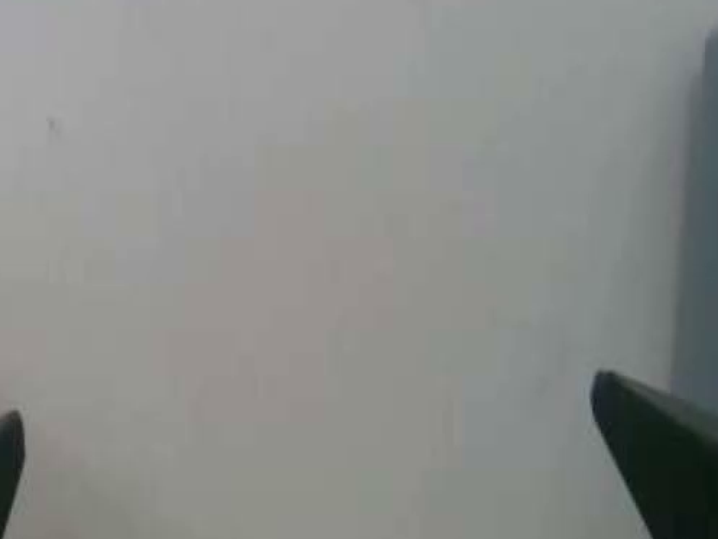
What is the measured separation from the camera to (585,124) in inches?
30.41

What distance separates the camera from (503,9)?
0.731 m

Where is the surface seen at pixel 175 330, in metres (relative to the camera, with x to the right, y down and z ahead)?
(-0.188, 0.046, 0.700)

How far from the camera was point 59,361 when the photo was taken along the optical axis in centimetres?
67.4

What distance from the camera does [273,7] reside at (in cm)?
67.6

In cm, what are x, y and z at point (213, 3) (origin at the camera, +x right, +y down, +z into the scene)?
(-13.8, -18.6, 66.1)

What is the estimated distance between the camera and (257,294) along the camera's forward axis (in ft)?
2.348

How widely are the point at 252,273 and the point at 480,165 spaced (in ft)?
0.811

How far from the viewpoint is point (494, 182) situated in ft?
2.494

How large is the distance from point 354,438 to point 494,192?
0.243m

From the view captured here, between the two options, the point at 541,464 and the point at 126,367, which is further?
the point at 541,464

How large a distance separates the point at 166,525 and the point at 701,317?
58.2 centimetres

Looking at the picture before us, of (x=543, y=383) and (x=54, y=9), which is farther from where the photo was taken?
(x=543, y=383)

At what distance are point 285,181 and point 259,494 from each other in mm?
257

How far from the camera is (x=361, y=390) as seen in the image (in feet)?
2.502

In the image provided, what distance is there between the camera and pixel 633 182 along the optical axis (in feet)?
2.616

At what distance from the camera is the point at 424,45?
0.718 metres

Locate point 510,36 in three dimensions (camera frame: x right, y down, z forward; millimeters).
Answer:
(145, -170, 738)

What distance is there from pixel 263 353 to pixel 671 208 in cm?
45.1

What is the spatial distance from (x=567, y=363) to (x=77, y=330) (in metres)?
0.529

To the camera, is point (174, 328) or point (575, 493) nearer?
point (174, 328)
